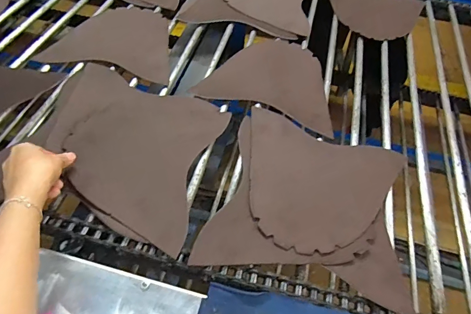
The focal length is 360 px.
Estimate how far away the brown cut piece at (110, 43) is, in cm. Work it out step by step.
Edge pixels: (33, 57), (168, 81)
Real size ≈ 28.2 cm
Size in pixels = √((168 - 33)² + (81 - 57)²) = 137 px
Depth = focal length · real size / size in pixels = 360 · 28.2 / 137 = 74.1 cm
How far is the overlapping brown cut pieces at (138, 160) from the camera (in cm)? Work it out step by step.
Edge pixels: (66, 82), (216, 138)
Real size ≈ 25.0 cm
Size in pixels = √((216 - 66)² + (138 - 82)²) = 160 px
Depth = focal length · real size / size in pixels = 360 · 25.0 / 160 = 56.2 cm
